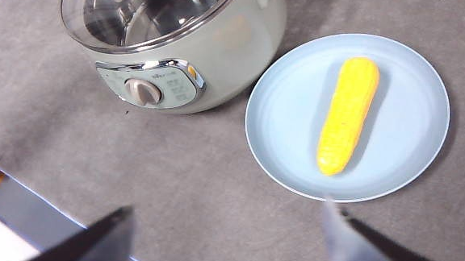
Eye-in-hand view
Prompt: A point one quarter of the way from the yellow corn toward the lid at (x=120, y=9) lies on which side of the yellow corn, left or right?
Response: left

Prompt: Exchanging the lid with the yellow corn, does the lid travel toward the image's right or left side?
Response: right

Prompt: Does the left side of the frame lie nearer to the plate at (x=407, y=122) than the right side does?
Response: no

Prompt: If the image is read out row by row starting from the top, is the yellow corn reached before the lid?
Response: no

